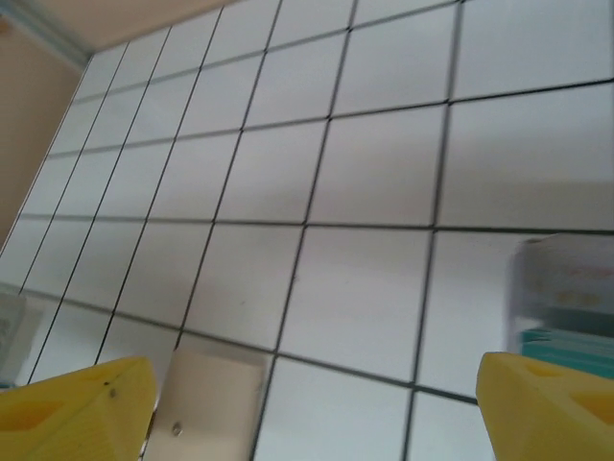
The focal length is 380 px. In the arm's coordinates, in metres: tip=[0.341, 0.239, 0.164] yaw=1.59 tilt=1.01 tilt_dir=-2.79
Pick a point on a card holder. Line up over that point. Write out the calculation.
Card holder: pixel (206, 398)
Spot straight below the gripper: (442, 400)
Error right in the picture ≈ -0.165 m
Error up in the picture ≈ 0.008 m
Picture right, in the arm's axes = (cos(yaw), sin(yaw)) = (cos(1.59), sin(1.59)) = (-0.019, 1.000)
Picture up, in the arm's axes = (-sin(yaw), cos(yaw)) = (-1.000, -0.019)
Move = error right * picture right + error up * picture up = -0.165 * (-0.019, 1.000) + 0.008 * (-1.000, -0.019) = (-0.005, -0.165) m
New position = tip + move = (0.341, 0.239) + (-0.005, -0.165) = (0.336, 0.074) m
Distance to move = sqrt((-0.005)^2 + (-0.165)^2) = 0.165 m
Lined up already (within 0.02 m)? 0.165 >= 0.02, so no
